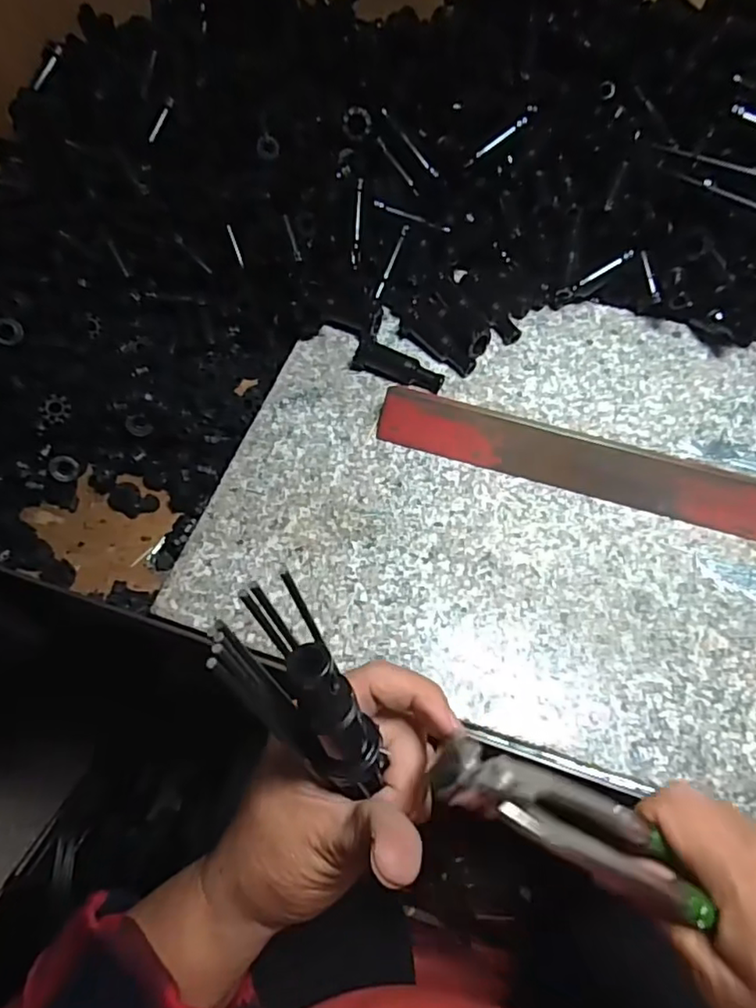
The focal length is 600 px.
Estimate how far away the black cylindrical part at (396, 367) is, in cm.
43.4
